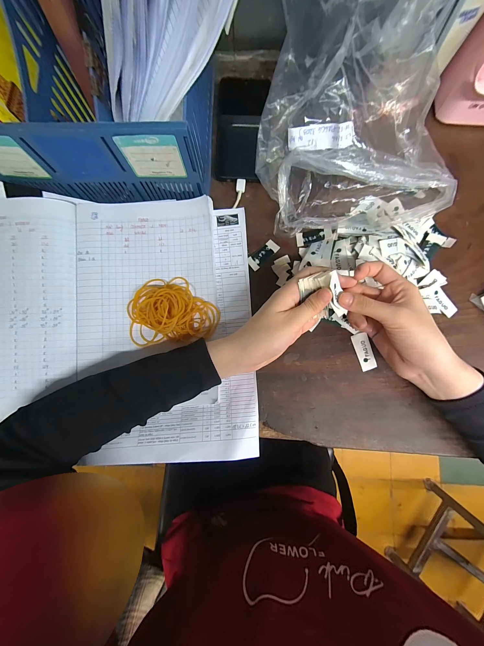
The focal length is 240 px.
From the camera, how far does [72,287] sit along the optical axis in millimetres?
284

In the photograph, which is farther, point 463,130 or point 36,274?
point 463,130

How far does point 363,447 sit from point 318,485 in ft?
0.717

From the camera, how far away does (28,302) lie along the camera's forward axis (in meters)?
0.273

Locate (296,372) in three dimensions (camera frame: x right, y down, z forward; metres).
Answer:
(0.071, 0.064, 0.305)

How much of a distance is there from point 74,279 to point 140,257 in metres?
0.081

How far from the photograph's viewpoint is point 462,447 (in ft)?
0.932

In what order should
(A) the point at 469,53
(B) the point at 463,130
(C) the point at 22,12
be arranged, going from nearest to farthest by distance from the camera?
(C) the point at 22,12, (A) the point at 469,53, (B) the point at 463,130

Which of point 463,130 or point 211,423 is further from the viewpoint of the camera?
point 463,130

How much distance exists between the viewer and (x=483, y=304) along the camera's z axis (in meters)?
0.305

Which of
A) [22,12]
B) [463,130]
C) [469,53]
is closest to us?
[22,12]

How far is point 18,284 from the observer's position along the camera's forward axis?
271 mm

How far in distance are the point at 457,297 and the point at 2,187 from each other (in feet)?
1.891

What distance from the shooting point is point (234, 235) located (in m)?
0.299

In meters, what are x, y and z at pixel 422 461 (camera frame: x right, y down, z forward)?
(0.727, 0.555, 0.950)

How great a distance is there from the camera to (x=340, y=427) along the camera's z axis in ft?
0.966

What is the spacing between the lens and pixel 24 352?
27.4cm

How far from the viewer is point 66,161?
24.9cm

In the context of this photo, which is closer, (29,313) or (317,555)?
(317,555)

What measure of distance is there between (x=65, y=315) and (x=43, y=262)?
6.4 centimetres

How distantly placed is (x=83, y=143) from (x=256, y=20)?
0.358 meters

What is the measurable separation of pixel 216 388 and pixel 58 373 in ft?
0.610

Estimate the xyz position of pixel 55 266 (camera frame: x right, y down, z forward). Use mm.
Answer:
(-219, -66, 278)
